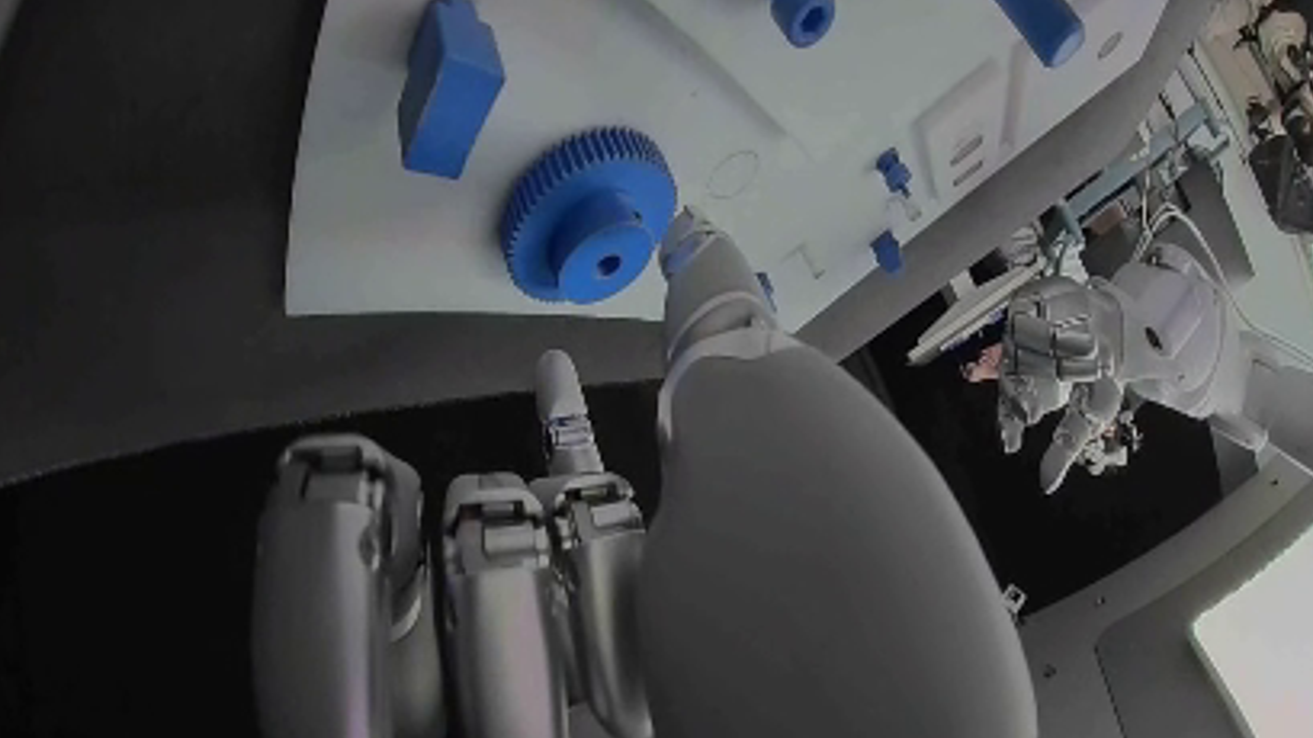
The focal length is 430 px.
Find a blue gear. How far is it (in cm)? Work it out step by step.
Position in the image: (582, 223)
Edge pixels: (544, 300), (629, 130)
Span in pixels = √((629 - 544)² + (300 - 130)²) = 190 px
Physical span ≈ 5.6 cm
Distance from the camera = focal length × physical span / span in pixels = 430 × 5.6 / 190 = 12.7 cm
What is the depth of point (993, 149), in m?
0.219
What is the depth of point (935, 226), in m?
0.352
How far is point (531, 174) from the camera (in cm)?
11.1
